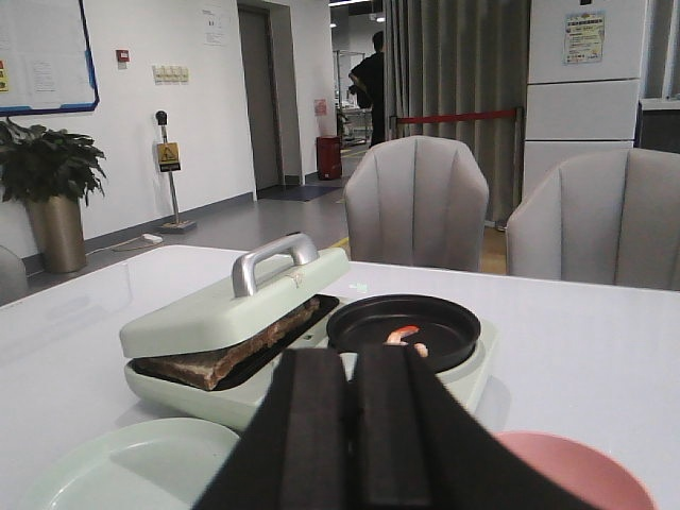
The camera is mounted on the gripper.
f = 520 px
Point (315, 257) appears at a camera distance of 0.602 metres.
Of point (634, 293) and point (660, 354), the one in front from the camera's view is point (660, 354).
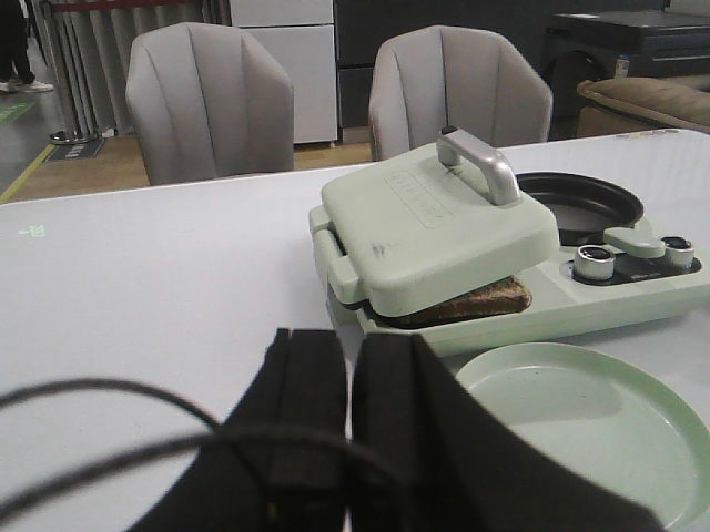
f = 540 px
Point (391, 80) appears at a camera distance of 1.375 metres.
Of point (326, 333) and point (158, 99), the one in front from the camera's view is point (326, 333).
